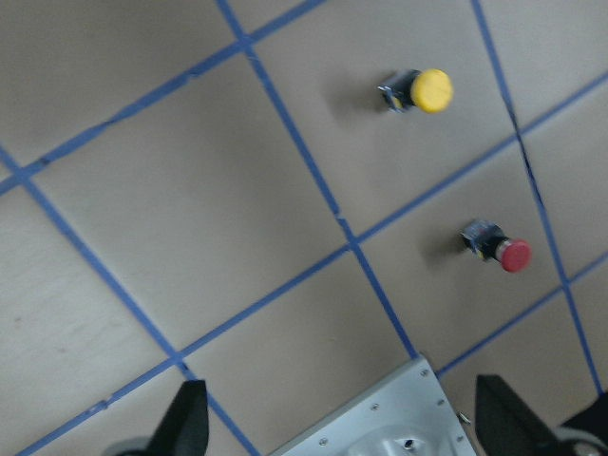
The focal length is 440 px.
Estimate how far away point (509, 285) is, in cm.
59.7
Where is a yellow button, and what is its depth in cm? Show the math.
Location: (431, 92)
Edges: (422, 110), (442, 71)
Span in pixels = √((442 − 422)² + (110 − 71)²) = 44 px
Actual span ≈ 3.8 cm
Distance from the camera = focal length × actual span / span in pixels = 440 × 3.8 / 44 = 38.0 cm
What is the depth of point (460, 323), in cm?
59.3
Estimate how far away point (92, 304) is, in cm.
44.8
